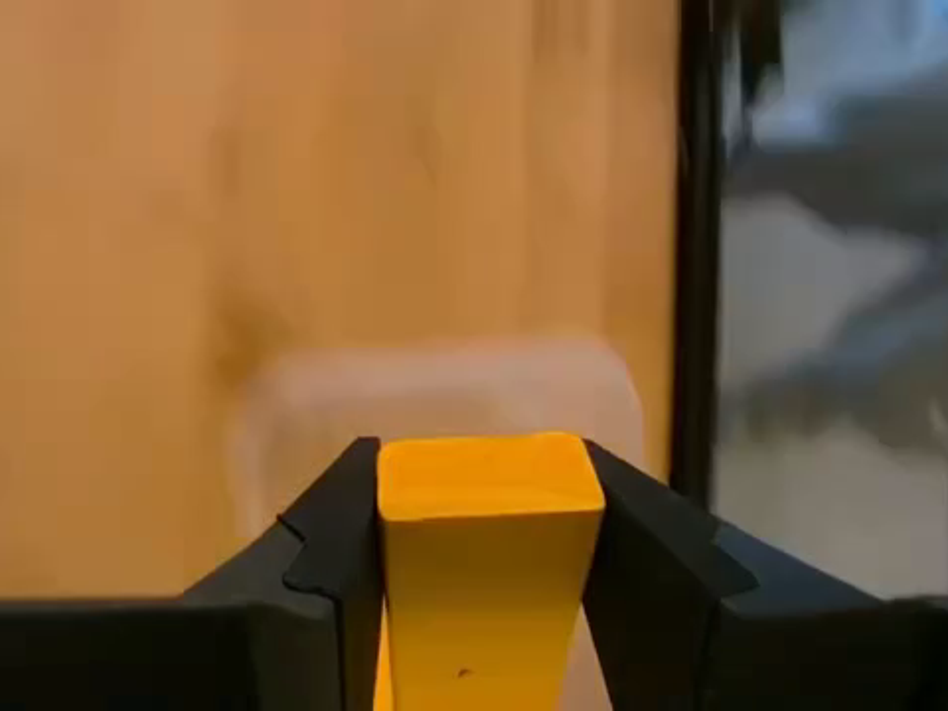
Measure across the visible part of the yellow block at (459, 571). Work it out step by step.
Real span ≈ 2.8 cm
Opposite edges: (384, 571), (587, 571)
Span in the image = 587 - 384 = 203 px
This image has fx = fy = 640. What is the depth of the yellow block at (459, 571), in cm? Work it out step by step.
Depth = focal length * real span / span in the image = 640 * 2.8 / 203 = 8.8 cm
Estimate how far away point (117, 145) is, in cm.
25.4
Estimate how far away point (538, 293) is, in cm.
32.2
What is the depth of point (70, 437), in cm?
24.1
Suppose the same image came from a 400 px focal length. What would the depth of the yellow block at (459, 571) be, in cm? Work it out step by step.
Depth = focal length * real span / span in the image = 400 * 2.8 / 203 = 5.5 cm
